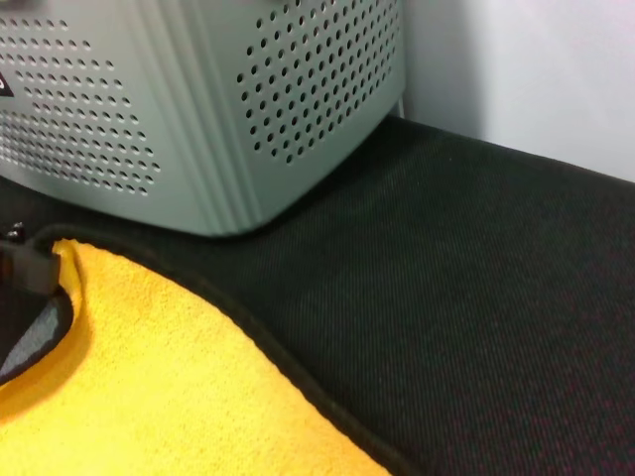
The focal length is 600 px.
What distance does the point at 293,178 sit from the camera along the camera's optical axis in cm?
38.5

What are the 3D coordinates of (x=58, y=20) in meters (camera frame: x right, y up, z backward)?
(-0.135, 0.111, -0.307)

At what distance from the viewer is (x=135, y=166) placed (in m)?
0.36

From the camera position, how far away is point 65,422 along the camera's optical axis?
29.1 centimetres

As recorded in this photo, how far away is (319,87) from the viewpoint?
1.238ft

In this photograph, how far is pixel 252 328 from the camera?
1.045ft

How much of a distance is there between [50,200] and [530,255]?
35.4cm

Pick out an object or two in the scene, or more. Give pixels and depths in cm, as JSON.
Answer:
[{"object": "box", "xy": [199, 110], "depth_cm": 32.2}]

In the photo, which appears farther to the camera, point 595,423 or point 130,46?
point 130,46

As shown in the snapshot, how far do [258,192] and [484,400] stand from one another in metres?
0.18

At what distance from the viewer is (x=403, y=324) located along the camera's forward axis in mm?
305

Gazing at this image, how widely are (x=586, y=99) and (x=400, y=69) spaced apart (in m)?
0.14

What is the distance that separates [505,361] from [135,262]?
0.23 meters

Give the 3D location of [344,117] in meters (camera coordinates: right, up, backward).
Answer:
(0.014, 0.084, -0.411)

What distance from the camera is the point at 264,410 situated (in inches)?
10.85

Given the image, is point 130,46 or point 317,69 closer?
point 130,46

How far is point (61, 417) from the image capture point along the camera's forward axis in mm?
294

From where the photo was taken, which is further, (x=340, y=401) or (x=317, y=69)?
(x=317, y=69)
